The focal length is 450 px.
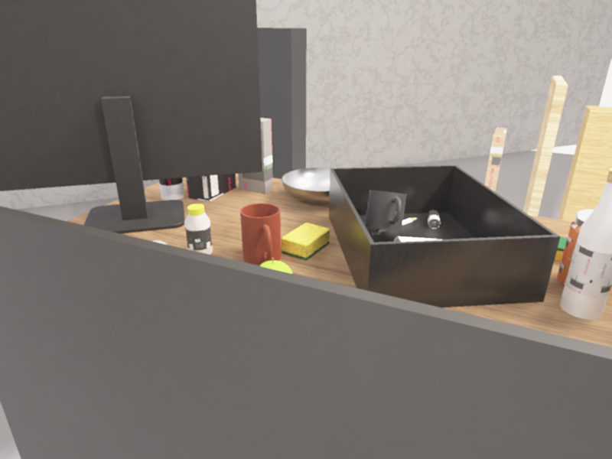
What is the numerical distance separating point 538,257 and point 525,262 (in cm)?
2.2

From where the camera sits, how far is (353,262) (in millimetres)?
802

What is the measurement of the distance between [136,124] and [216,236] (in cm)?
30.1

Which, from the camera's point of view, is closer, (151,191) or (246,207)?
(246,207)

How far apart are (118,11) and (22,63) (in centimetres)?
21.3

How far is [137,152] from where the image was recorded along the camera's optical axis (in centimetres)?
97.9

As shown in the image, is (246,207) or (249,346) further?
(246,207)

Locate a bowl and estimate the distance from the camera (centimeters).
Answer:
(309,183), 124.9 centimeters

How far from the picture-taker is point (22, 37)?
2.840ft

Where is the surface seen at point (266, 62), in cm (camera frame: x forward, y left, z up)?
(202.2, 17.7, 75.0)

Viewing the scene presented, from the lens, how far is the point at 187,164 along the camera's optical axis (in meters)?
1.045

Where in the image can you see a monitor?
(128,99)

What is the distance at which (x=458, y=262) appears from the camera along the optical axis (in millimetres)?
699

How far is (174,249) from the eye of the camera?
60.6cm

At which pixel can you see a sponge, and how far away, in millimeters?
[305,241], 875 millimeters

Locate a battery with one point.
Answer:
[433, 219]

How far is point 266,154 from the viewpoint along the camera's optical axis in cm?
119.1

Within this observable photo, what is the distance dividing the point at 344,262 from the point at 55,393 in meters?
0.613

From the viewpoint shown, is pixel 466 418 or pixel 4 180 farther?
pixel 4 180

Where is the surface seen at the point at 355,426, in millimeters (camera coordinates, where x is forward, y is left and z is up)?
(571, -63, -250)

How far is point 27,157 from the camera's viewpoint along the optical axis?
950 millimetres
